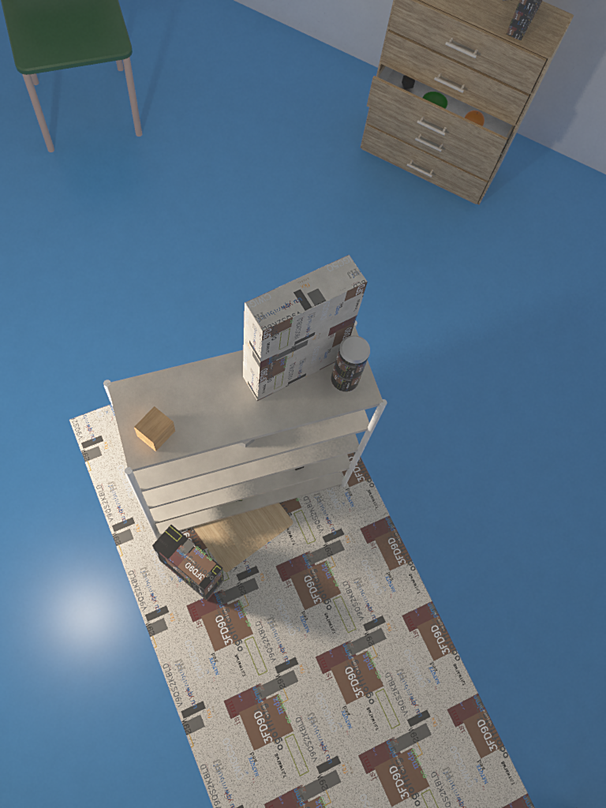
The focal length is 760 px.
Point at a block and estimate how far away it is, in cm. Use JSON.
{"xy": [155, 428], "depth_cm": 130.4}
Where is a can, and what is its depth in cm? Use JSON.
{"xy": [349, 363], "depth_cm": 129.3}
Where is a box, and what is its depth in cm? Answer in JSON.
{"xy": [300, 326], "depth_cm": 119.0}
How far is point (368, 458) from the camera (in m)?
2.867
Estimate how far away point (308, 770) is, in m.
1.683
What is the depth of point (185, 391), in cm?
138.5
